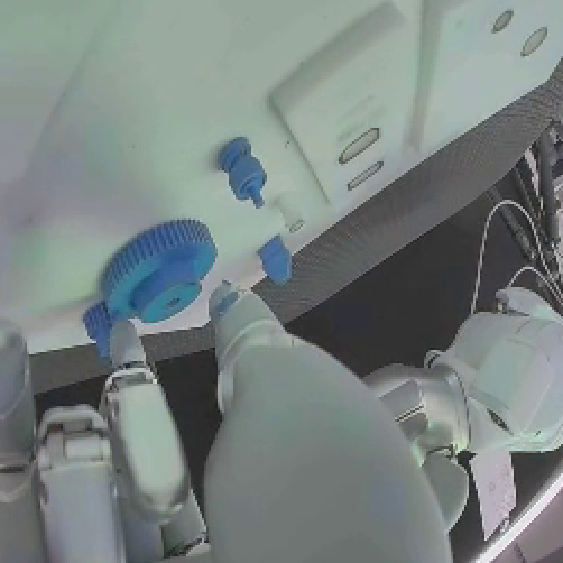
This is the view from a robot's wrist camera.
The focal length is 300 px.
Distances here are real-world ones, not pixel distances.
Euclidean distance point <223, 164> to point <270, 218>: 3.0 in
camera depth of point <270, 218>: 7.6 in
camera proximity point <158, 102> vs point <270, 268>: Point <158, 102>
